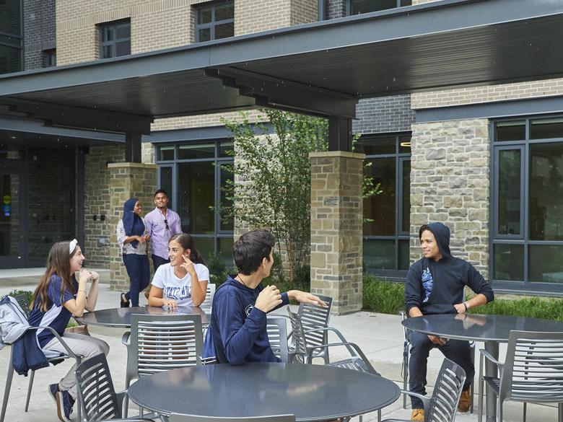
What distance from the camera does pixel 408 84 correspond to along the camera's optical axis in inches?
436

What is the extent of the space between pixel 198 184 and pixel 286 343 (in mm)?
14606

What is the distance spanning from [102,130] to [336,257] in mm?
5467

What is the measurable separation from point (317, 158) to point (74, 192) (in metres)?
12.7

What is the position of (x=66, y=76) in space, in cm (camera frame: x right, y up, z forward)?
(-327, 204, 1138)

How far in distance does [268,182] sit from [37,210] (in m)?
9.79

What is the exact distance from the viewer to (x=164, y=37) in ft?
63.8

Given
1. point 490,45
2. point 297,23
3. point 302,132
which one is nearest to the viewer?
point 490,45

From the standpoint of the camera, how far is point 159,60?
10328 millimetres

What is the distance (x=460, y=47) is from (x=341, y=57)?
4.66 feet

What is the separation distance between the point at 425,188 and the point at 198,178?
6769 mm

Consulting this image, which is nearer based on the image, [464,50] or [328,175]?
[464,50]

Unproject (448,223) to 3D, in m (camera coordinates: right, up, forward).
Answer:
(3.25, -0.25, 14.59)

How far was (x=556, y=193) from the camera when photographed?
14102 mm

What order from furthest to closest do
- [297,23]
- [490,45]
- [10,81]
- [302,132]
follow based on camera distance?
[297,23] → [302,132] → [10,81] → [490,45]

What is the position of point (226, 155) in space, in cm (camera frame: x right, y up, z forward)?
(-139, 139, 1880)

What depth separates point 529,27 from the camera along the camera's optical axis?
25.3 feet

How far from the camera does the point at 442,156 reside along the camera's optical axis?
14695 mm

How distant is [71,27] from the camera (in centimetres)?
2177

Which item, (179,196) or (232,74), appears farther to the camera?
(179,196)

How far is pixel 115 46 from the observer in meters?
21.0

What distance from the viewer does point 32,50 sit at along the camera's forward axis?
23141 mm

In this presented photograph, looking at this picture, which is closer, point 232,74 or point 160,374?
point 160,374
